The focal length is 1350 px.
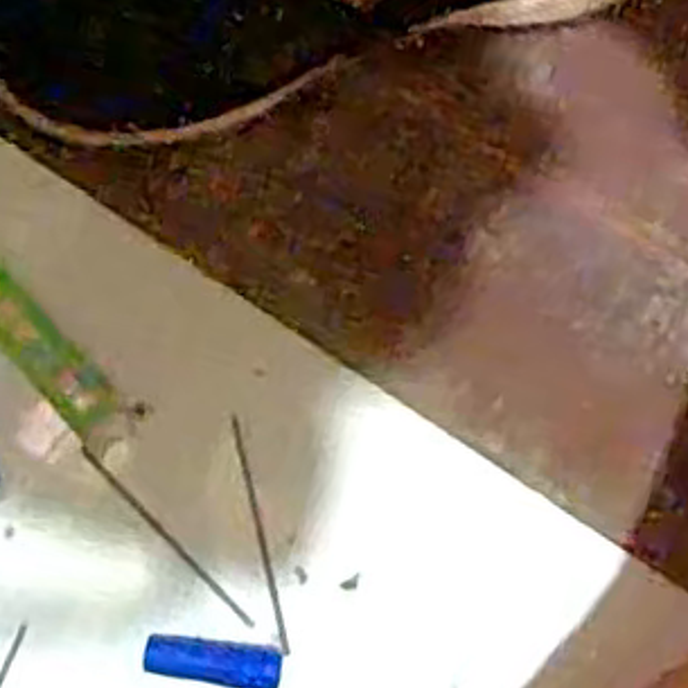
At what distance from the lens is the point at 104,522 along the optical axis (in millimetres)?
481

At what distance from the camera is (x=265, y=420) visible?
494 millimetres

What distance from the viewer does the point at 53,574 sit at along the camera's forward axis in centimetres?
47.6

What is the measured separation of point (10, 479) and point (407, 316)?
159 mm

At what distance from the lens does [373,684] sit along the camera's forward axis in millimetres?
459

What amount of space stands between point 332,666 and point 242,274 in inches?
5.89

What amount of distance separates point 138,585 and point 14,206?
5.87 inches

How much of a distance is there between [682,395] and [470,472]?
0.084 metres

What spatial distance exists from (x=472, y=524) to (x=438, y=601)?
0.031 meters

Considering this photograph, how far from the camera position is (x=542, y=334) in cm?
51.1

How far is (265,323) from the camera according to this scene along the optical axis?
0.504m

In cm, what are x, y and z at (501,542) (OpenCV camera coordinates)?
(5.6, 7.1, 47.9)

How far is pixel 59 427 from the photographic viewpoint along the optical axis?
49.0 cm

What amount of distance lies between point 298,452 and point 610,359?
122 mm

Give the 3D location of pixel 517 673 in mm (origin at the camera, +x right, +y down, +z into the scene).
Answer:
(60, 113, 460)

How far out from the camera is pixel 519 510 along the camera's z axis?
0.483 metres

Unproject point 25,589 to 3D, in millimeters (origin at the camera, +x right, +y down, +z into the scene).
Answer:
(-113, 87, 475)

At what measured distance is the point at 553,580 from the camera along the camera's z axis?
47.3 centimetres
